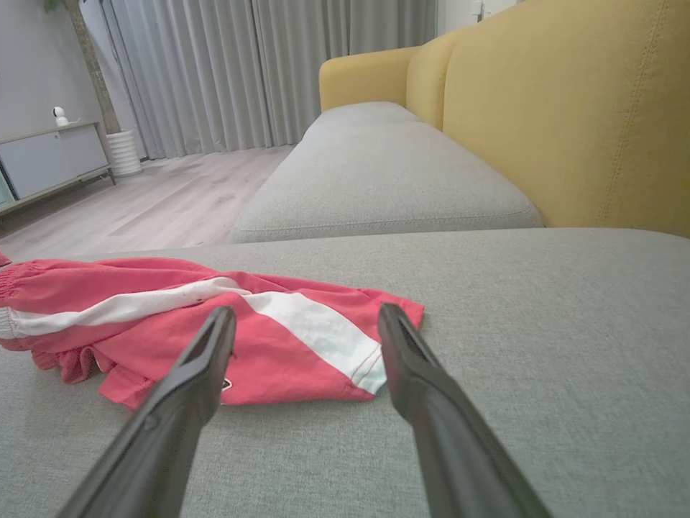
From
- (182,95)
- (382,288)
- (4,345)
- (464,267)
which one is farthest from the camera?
(182,95)

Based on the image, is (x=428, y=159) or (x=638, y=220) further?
(x=428, y=159)

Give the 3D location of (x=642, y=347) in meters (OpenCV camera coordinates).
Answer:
(0.194, 0.058, 0.245)

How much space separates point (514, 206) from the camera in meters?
0.627

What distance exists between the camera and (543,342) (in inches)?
9.85

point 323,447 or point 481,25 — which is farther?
point 481,25

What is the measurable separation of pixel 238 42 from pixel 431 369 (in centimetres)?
401.9

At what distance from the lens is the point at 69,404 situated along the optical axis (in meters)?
0.210

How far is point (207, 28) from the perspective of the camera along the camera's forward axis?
130.75 inches

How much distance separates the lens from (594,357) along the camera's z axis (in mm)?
238

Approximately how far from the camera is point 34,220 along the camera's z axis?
2064mm

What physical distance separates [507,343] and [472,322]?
0.092 feet

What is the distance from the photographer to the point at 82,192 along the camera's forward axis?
2.683 meters

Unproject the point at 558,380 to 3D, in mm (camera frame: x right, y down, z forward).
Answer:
(127, 73, 220)

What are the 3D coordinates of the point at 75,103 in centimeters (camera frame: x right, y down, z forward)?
(-226.0, -132.0, 278.9)

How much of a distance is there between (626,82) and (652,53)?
0.038 metres

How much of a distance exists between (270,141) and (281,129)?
163mm

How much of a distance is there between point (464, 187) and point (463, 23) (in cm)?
220.9

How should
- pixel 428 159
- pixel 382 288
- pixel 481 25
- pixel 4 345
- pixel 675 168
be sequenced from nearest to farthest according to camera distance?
1. pixel 4 345
2. pixel 382 288
3. pixel 675 168
4. pixel 428 159
5. pixel 481 25

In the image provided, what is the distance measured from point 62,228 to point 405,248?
2.254 metres

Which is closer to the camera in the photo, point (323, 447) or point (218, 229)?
point (323, 447)

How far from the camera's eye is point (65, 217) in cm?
206.1

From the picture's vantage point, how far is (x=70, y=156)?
2.307 m
